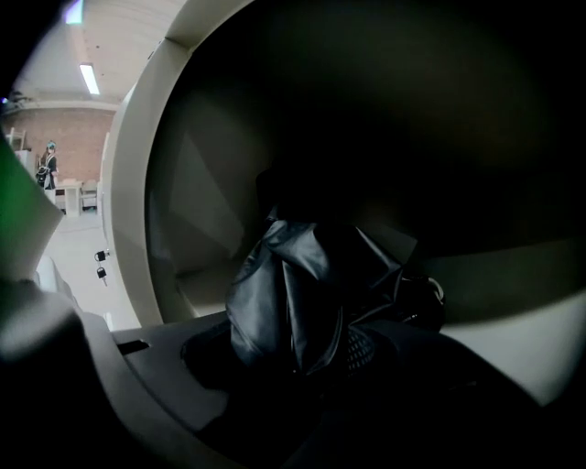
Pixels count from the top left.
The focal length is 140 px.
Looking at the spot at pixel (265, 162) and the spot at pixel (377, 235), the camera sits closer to the spot at pixel (265, 162).
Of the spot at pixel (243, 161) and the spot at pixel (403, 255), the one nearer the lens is the spot at pixel (243, 161).
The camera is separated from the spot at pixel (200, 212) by 131 millimeters.
